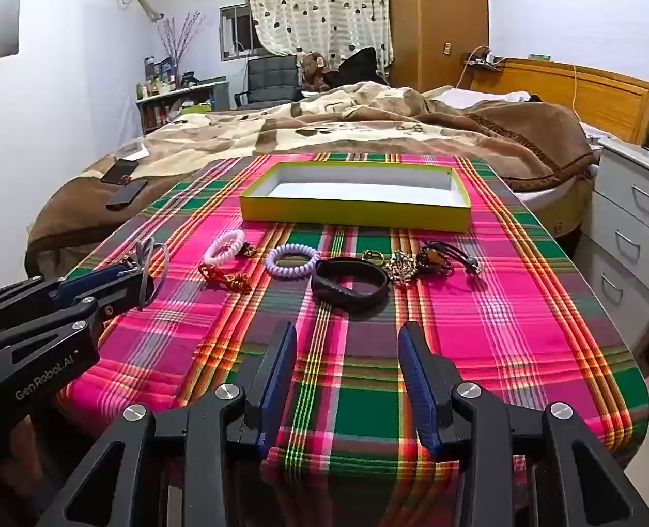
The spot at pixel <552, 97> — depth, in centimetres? 112.8 centimetres
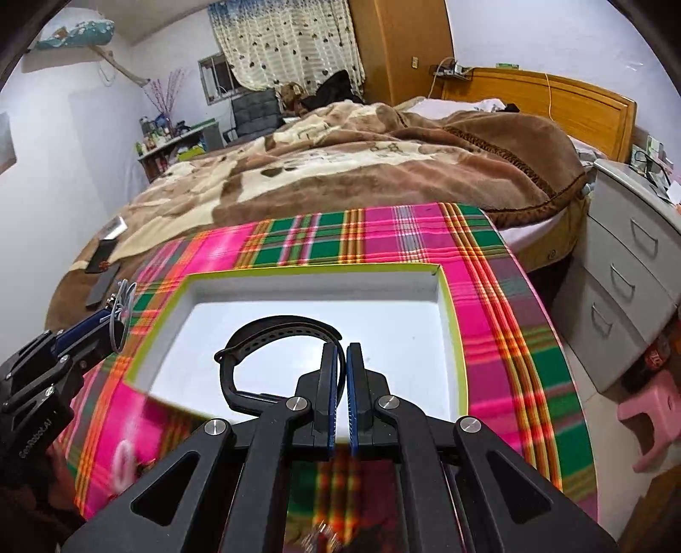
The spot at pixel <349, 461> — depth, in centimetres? 14.6 centimetres
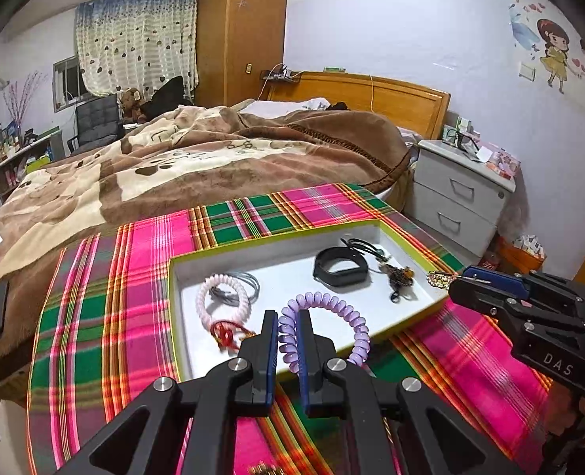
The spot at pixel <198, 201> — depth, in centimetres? 54.6 centimetres
